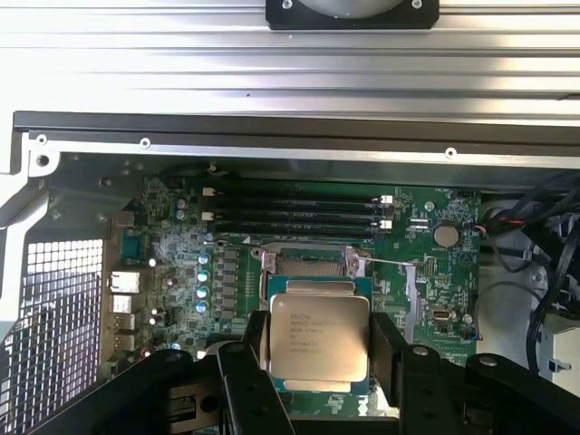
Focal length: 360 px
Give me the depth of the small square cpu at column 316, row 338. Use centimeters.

It's roughly 13.6 centimeters from the lens.

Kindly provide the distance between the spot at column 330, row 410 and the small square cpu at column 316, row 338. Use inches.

approx 8.3 inches

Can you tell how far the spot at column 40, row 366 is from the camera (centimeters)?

That's 20.8 centimeters.

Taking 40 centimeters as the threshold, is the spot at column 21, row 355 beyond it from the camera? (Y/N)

N

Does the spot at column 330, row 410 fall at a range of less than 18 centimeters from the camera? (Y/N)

N

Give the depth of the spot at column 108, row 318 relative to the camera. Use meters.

0.288 meters.

